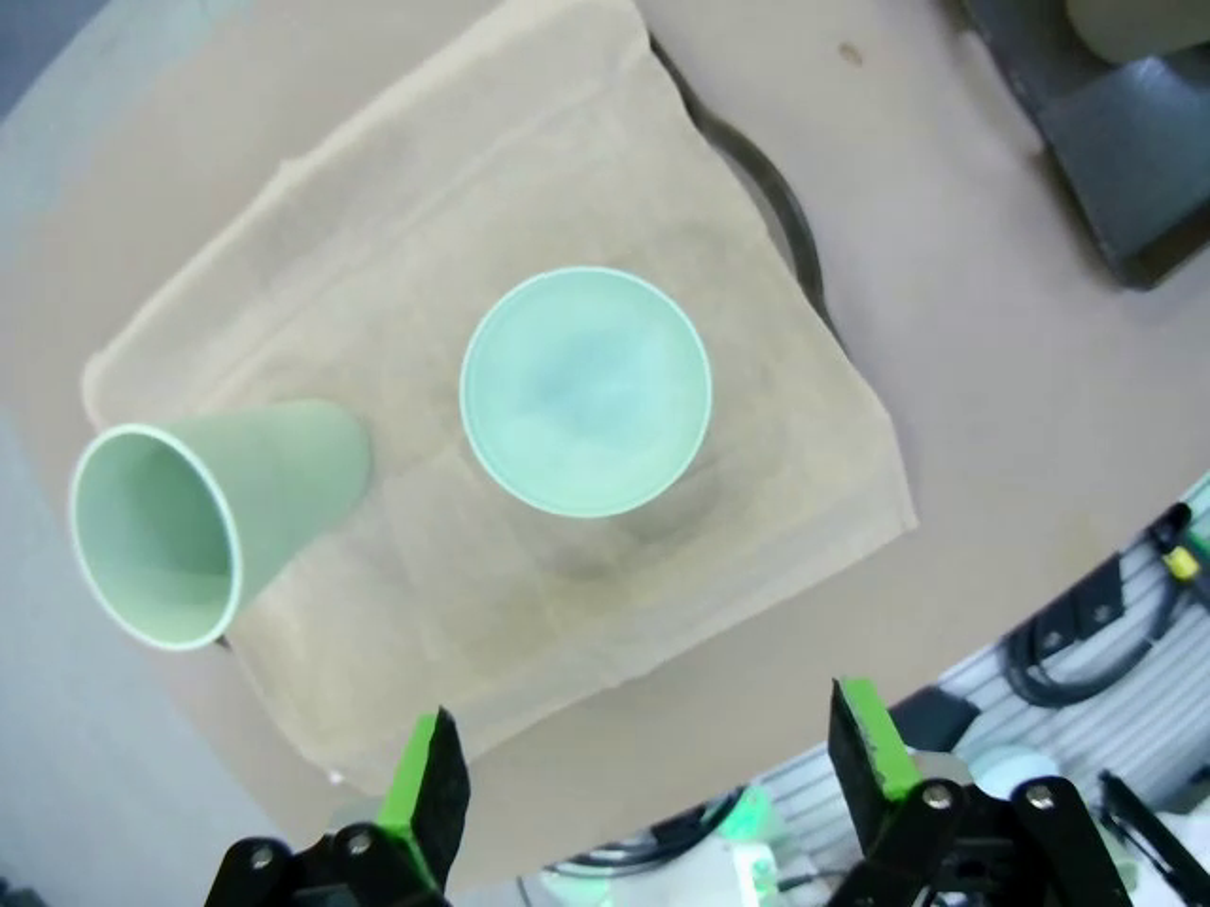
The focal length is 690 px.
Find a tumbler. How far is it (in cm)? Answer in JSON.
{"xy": [199, 520], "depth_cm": 29.7}
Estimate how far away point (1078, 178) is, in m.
0.32
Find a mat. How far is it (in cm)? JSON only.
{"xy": [454, 208], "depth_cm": 33.7}
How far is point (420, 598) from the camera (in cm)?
37.8
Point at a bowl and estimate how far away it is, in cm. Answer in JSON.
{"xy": [585, 390], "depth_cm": 33.8}
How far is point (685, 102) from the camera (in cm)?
30.6
